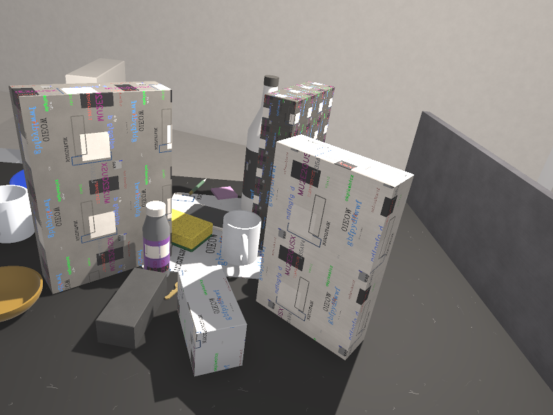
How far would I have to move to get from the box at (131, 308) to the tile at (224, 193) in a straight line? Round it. Somewhere around 46 cm.
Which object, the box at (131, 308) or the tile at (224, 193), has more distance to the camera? The tile, by depth.
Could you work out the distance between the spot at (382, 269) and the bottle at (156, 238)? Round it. About 35 cm, straight-line.
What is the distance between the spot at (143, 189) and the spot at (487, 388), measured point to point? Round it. I'd say 59 cm.
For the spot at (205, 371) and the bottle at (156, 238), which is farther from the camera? That would be the bottle at (156, 238).
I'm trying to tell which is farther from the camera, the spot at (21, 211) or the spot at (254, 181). The spot at (254, 181) lies farther out.
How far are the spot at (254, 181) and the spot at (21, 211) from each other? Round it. roughly 44 cm
